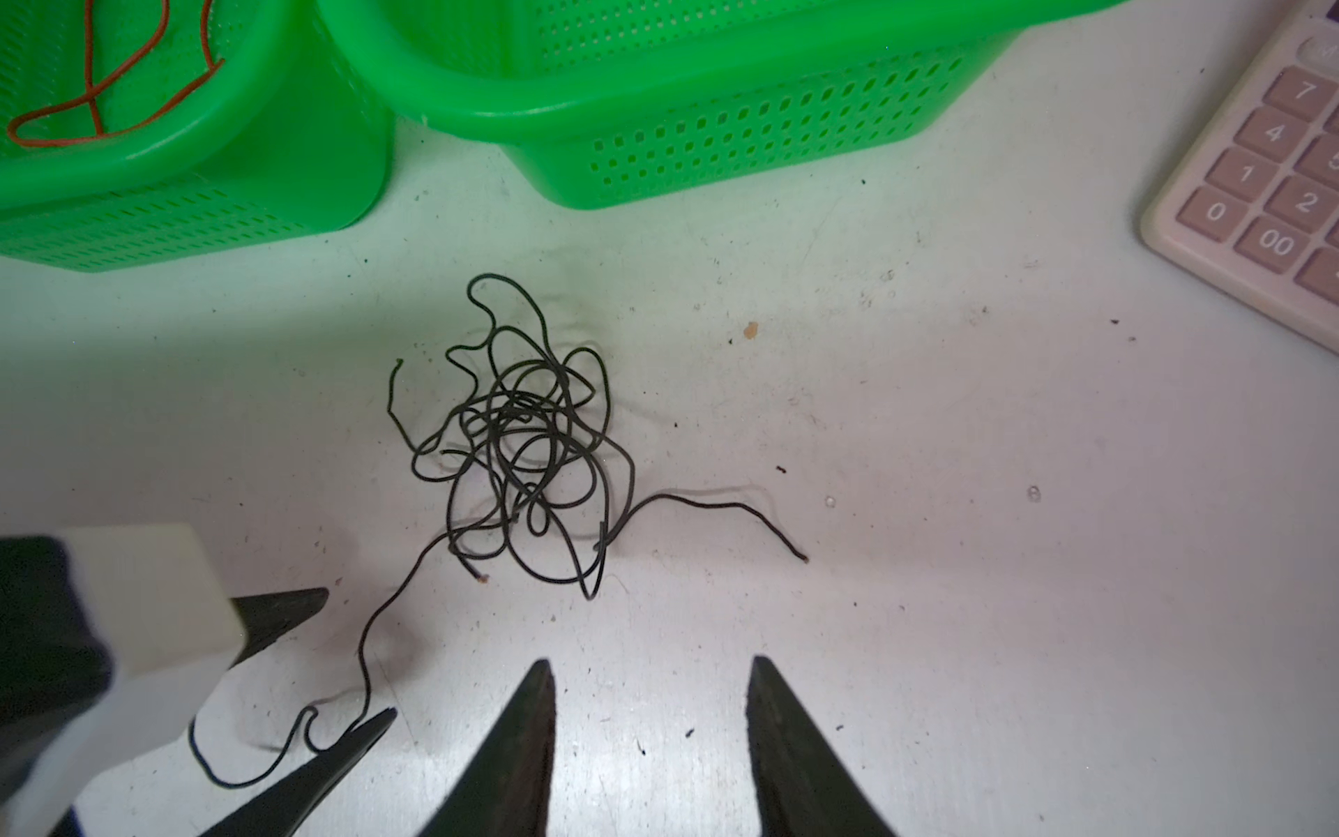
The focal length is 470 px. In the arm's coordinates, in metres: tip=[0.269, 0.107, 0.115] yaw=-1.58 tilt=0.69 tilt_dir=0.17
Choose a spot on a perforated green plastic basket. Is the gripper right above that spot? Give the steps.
Perforated green plastic basket: pixel (262, 164)
Spot straight below the gripper: (674, 601)
Error right in the picture ≈ -0.152 m
Error up in the picture ≈ 0.159 m
Picture right, in the arm's axes = (cos(yaw), sin(yaw)) = (cos(-1.58), sin(-1.58)) = (-0.009, -1.000)
Picture up, in the arm's axes = (-sin(yaw), cos(yaw)) = (1.000, -0.009)
Move = error right * picture right + error up * picture up = -0.152 * (-0.009, -1.000) + 0.159 * (1.000, -0.009) = (0.160, 0.151) m
New position = tip + move = (0.269, 0.107) + (0.160, 0.151) = (0.429, 0.258) m
Length of the move = sqrt(0.160^2 + 0.151^2) = 0.220 m
Lined up (within 0.02 m)? 0.220 >= 0.02, so no
